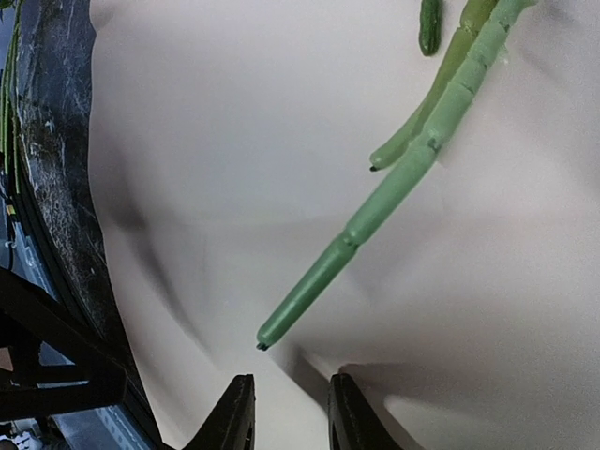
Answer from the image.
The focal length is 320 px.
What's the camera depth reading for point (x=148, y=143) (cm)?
Approx. 13 cm
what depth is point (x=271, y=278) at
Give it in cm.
Approx. 10 cm
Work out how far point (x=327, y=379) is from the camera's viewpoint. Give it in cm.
Approx. 10 cm
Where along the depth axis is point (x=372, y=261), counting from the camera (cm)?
Approx. 8 cm
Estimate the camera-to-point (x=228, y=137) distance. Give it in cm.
Approx. 10 cm
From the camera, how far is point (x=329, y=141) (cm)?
Approx. 9 cm
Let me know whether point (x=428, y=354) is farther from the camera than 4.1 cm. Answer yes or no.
Yes
